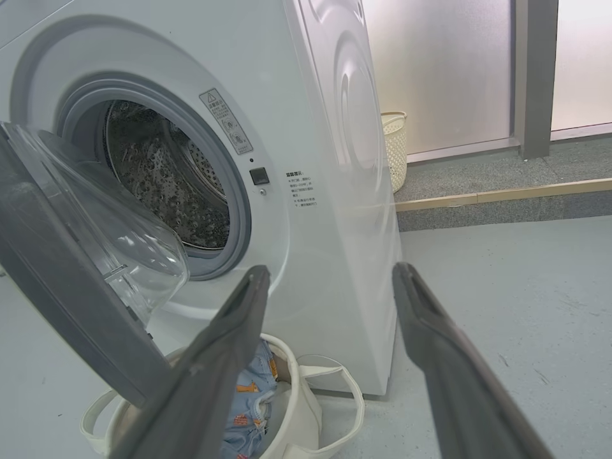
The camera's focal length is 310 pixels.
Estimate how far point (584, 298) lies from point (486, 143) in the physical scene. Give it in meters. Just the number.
0.733
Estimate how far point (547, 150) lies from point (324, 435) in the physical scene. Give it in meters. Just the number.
1.155
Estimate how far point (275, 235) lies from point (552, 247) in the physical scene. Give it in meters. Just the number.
0.813
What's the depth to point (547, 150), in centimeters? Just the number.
104.3
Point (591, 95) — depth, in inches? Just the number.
39.6
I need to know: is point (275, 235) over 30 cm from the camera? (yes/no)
yes
